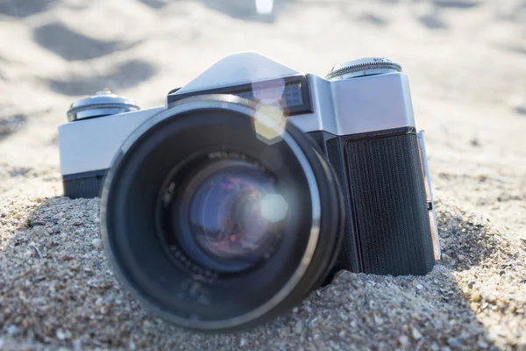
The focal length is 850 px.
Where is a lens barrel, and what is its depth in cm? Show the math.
Position in the image: (220, 216)
Opposite edges: (104, 182), (337, 249)
Span in the image = sqrt((337 - 104)**2 + (249 - 182)**2) = 242 px
Actual span ~ 7.3 cm
Distance from the camera = focal length * actual span / span in the image = 850 * 7.3 / 242 = 25.6 cm
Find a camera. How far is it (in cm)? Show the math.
Position in the image: (253, 186)
Opposite edges: (69, 196), (427, 173)
Span in the image = sqrt((427 - 69)**2 + (196 - 173)**2) = 359 px
Actual span ~ 11.4 cm
Distance from the camera = focal length * actual span / span in the image = 850 * 11.4 / 359 = 27.0 cm
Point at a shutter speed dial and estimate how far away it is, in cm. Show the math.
Position in the image: (363, 68)
Opposite edges: (327, 74), (397, 63)
Span in the image = sqrt((397 - 327)**2 + (74 - 63)**2) = 71 px
Actual span ~ 2.5 cm
Distance from the camera = focal length * actual span / span in the image = 850 * 2.5 / 71 = 29.9 cm
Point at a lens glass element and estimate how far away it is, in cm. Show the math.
Position in the image: (234, 214)
Opposite edges: (229, 159), (240, 269)
Span in the image = sqrt((240 - 229)**2 + (269 - 159)**2) = 111 px
Actual span ~ 3.5 cm
Distance from the camera = focal length * actual span / span in the image = 850 * 3.5 / 111 = 26.8 cm
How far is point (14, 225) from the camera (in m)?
0.318
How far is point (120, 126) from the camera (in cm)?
33.2
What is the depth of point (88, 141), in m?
0.338
